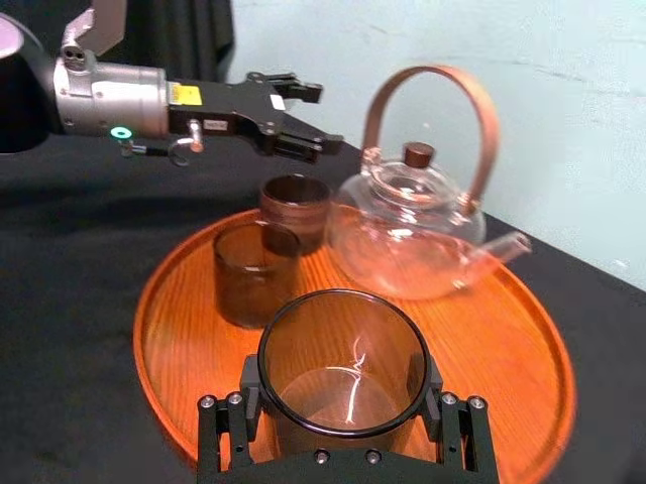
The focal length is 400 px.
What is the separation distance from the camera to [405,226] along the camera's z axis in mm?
328

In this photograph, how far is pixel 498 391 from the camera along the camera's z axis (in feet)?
0.923

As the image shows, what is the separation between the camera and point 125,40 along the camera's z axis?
0.869m

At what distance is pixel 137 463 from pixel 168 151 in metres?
0.251

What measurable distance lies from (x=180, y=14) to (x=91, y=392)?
87.0 cm

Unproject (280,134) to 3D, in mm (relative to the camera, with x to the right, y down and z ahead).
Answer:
(-39, -97, 339)

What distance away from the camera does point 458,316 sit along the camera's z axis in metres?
0.346

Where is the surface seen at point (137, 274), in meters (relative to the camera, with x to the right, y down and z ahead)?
(-0.168, 0.024, 0.355)

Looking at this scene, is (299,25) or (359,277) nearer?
(359,277)

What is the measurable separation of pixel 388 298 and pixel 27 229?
36.6 cm

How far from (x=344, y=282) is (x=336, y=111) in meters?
0.455

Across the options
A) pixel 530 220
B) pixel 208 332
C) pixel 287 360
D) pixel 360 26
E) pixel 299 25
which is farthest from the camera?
pixel 299 25

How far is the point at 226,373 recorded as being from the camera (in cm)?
27.0

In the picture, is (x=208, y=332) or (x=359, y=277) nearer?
(x=208, y=332)

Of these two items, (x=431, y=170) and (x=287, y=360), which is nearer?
(x=287, y=360)

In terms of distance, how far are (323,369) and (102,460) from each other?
0.136m

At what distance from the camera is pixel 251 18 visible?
0.842m

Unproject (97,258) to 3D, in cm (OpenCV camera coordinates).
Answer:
(-21.3, 1.0, 37.0)

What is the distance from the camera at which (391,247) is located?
0.333 m

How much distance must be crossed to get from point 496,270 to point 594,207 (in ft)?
0.516

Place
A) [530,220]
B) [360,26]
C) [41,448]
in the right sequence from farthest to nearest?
[360,26]
[530,220]
[41,448]

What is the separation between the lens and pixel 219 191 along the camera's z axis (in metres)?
0.504

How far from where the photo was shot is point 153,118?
1.036ft
